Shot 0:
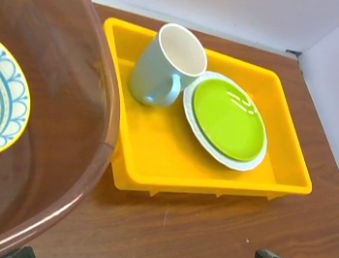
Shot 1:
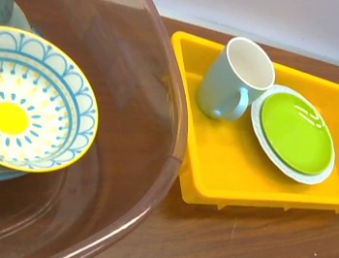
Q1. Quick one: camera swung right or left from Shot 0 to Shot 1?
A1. left

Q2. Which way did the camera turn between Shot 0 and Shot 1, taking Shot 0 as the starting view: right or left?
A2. left

